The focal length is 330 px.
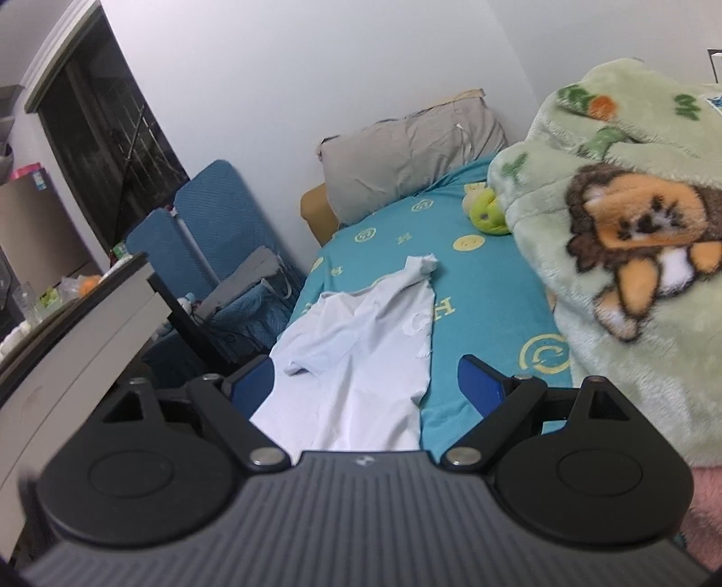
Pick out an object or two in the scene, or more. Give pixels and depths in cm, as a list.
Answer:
- grey pillow [405,153]: 108.5 cm
- bed [487,288]: 52.4 cm
- white shirt [362,343]: 53.1 cm

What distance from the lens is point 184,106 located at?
121.9cm

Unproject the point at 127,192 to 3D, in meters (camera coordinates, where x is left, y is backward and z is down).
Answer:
(1.340, -1.488, -0.488)

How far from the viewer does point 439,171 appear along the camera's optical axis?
1069 millimetres

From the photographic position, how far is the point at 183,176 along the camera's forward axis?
56.01 inches

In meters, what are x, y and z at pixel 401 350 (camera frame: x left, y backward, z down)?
(-0.051, -0.482, 0.104)

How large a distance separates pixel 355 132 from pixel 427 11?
61.4 cm

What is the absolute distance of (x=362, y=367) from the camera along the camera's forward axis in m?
0.492

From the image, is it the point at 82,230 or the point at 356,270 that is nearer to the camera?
the point at 356,270

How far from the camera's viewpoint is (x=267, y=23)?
1049mm

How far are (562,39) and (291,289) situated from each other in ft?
4.316

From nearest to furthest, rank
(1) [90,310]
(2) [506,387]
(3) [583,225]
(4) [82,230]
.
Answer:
(2) [506,387] < (3) [583,225] < (1) [90,310] < (4) [82,230]

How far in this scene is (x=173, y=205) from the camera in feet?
4.791

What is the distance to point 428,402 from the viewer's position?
38.3 centimetres

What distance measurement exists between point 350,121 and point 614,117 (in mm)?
1126

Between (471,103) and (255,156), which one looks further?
(255,156)

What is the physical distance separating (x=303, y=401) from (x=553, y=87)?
1.305 metres

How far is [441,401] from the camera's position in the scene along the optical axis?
374mm
